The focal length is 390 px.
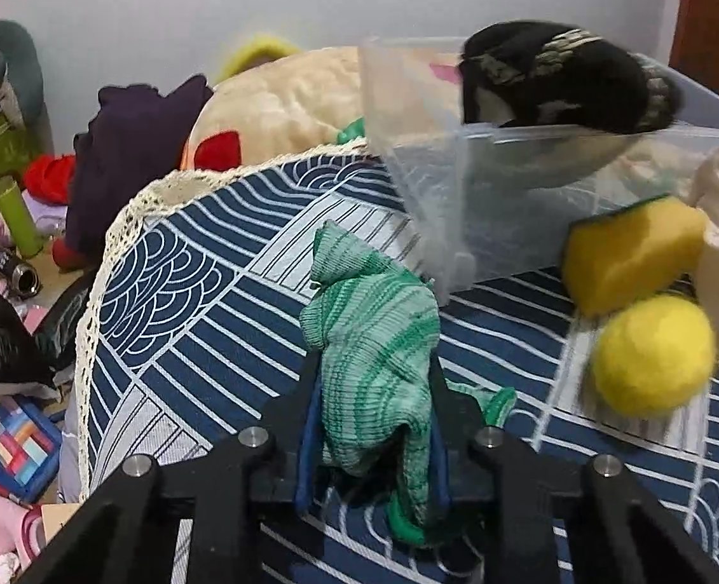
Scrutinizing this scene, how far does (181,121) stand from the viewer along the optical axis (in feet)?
1.778

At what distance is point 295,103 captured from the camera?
21.65 inches

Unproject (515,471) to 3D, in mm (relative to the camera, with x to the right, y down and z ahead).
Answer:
(30, 36, 67)

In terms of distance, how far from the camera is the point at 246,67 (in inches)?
48.05

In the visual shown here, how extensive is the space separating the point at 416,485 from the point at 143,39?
1543 millimetres

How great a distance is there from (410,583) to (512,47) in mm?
165

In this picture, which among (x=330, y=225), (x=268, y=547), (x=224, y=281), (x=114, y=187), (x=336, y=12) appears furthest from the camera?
(x=336, y=12)

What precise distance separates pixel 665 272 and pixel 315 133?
0.481 metres

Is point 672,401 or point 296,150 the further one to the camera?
point 296,150

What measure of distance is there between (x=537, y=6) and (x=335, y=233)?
1795 mm

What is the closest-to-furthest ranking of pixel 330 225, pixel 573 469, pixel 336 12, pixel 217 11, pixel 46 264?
pixel 573 469, pixel 330 225, pixel 46 264, pixel 217 11, pixel 336 12

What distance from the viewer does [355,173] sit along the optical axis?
237mm

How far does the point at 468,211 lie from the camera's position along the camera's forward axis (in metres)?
0.127

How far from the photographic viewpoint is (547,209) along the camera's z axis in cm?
13.4

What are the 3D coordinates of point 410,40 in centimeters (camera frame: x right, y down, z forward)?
(3.2, -16.0, 21.2)

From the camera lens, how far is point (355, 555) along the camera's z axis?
3.93 inches

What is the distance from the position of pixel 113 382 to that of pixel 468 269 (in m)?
0.162

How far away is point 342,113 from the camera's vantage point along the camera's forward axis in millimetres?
536

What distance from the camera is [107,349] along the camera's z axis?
163 mm

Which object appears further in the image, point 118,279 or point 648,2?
point 648,2

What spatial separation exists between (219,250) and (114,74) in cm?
144.2

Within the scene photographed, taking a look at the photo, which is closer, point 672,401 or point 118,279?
point 672,401

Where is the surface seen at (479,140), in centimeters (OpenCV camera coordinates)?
(3.5, -4.4, 10.5)
